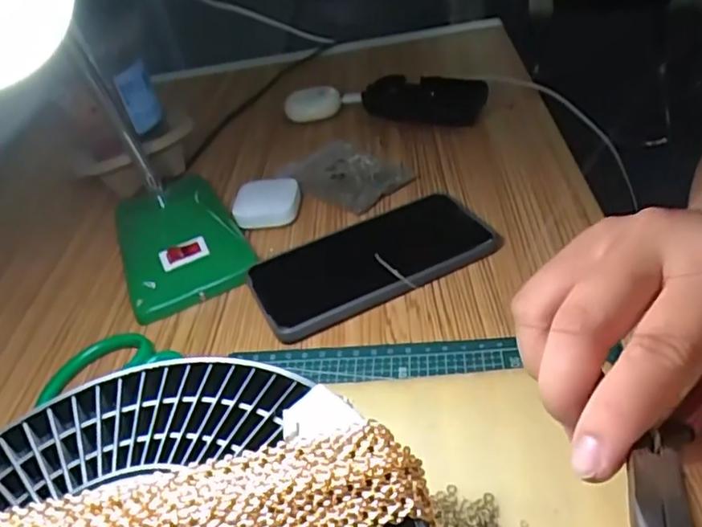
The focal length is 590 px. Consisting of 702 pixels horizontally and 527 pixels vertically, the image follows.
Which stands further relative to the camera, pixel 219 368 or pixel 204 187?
pixel 204 187

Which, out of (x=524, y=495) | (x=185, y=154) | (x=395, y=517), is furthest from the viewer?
(x=185, y=154)

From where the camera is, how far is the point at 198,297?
0.41m

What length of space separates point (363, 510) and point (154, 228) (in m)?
0.37

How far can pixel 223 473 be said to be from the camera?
0.13 metres

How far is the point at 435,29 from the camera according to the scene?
28.46 inches

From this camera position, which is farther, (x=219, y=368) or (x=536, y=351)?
(x=536, y=351)

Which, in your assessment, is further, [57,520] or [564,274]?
[564,274]

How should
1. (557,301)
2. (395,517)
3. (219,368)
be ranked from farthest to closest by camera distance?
(557,301)
(219,368)
(395,517)

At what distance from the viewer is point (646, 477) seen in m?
0.15

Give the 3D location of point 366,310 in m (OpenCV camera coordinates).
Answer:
(0.010, 0.029, 0.368)

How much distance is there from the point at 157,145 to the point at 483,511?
44.2 centimetres

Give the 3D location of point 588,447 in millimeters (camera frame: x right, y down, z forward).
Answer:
(65, 51, 162)

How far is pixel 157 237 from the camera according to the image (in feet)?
1.43

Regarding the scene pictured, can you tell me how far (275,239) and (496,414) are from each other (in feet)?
0.82

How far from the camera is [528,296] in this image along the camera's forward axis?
0.21 meters

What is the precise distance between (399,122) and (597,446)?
1.464ft

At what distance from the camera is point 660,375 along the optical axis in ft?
0.52

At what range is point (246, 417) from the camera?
0.488ft

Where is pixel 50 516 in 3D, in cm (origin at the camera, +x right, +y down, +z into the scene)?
(-6.7, 5.6, 13.1)

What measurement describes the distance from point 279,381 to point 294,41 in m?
0.86

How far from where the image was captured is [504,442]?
257mm

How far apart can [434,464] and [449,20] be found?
60.6cm
